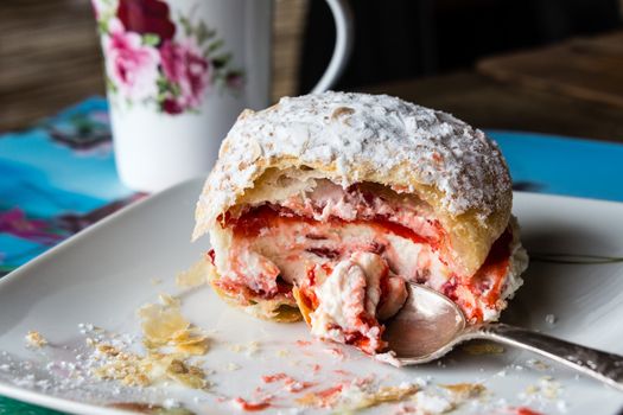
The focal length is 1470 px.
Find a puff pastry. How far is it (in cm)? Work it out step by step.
Location: (357, 214)
Edge pixels: (198, 204), (516, 225)
Size in the image = √((516 - 198)² + (225 - 204)²) = 319 px
True size ≈ 8.9 cm
Depth = focal length × true size / size in the image = 1470 × 8.9 / 319 = 41.0 cm
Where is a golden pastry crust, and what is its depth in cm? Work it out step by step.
Location: (369, 159)
Edge pixels: (224, 140), (509, 183)
Size in the image = √((509 - 224)² + (183 - 140)²) = 288 px
True size ≈ 7.9 cm
Depth = focal length × true size / size in the image = 1470 × 7.9 / 288 = 40.3 cm
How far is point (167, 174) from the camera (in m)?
0.52
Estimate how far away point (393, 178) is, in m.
0.40
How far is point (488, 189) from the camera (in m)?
0.41
